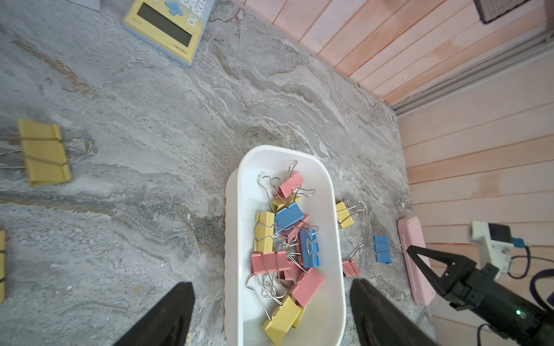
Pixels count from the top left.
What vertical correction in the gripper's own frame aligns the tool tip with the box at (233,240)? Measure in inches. 2.4 inches down
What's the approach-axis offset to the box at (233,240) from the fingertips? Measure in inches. 3.7 inches
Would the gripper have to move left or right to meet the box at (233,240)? left
